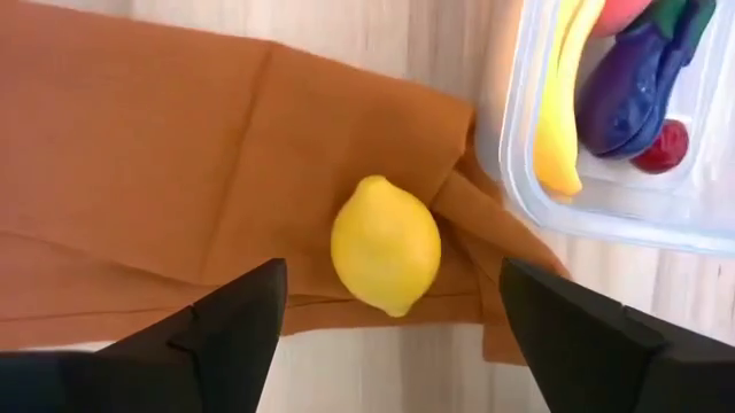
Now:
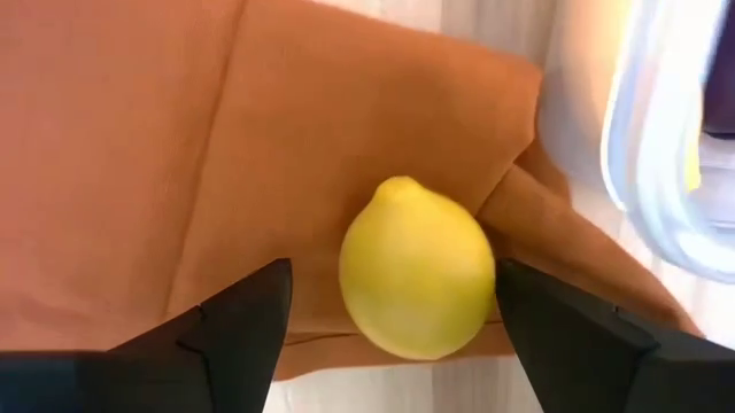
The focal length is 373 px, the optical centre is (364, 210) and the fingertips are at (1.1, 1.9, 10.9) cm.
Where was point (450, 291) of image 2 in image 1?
[411, 263]
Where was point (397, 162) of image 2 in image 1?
[373, 166]
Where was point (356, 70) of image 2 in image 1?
[346, 104]
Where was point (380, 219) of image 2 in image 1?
[361, 208]
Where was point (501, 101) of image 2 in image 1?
[443, 127]
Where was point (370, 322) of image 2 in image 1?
[355, 287]
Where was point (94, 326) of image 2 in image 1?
[148, 286]
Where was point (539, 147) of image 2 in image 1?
[473, 157]
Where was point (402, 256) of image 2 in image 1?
[377, 236]
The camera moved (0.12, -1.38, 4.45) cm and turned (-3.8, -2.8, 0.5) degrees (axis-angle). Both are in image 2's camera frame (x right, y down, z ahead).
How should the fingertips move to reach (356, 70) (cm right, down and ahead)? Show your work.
Same point in image 1: (346, 104)
Lens distortion: small
Corrected for the turn = (346, 104) rotated by (3.8, 2.8, -0.5) degrees = (363, 77)
Disparity in x = 363 - 356 = 7 px, too small to triangulate
Depth by eye ≈ 10.4 cm
Right of the camera = (x - centre x) · depth / focal length = (356 - 364) · 10.4 / 373 = -0.2 cm
Down from the camera = (y - centre y) · depth / focal length = (70 - 210) · 10.4 / 373 = -3.9 cm
From the fingertips = (right, down, depth) - fingertips = (-0.2, -3.9, 10.4) - (1.1, 1.9, 10.9) = (-1.3, -5.8, -0.5) cm
Would closing now pinch that exact spot? no
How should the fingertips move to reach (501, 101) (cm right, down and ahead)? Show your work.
Same point in image 1: (443, 127)
Lens distortion: small
Corrected for the turn = (443, 127) rotated by (3.8, 2.8, -0.5) degrees = (463, 99)
Disparity in x = 463 - 501 = -38 px
Pixels from centre = 463 - 364 = 99 px
Depth = (focal length · move right - pixels from centre · move ahead) / disparity = (373 · 0.12 - 99 · 4.45) / (-38) = (44.76 - 440.55) / (-38) = -395.79 / (-38) = 10.4 cm
Right of the camera = (x - centre x) · depth / focal length = (501 - 364) · 10.4 / 373 = 3.8 cm
Down from the camera = (y - centre y) · depth / focal length = (101 - 210) · 10.4 / 373 = -3.0 cm
From the fingertips = (right, down, depth) - fingertips = (3.8, -3.0, 10.4) - (1.1, 1.9, 10.9) = (2.7, -4.9, -0.5) cm
Would closing now pinch that exact spot? no
